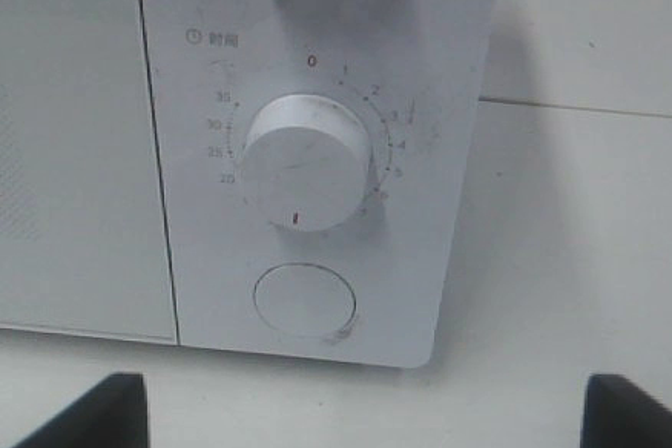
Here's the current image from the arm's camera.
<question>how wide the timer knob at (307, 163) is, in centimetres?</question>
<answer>3.6 cm.</answer>
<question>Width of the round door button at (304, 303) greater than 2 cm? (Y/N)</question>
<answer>Y.</answer>
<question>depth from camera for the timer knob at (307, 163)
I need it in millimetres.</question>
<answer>211 mm.</answer>
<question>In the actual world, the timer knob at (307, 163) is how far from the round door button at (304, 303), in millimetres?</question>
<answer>70 mm.</answer>
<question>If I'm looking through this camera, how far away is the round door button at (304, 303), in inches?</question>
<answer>10.5 in.</answer>
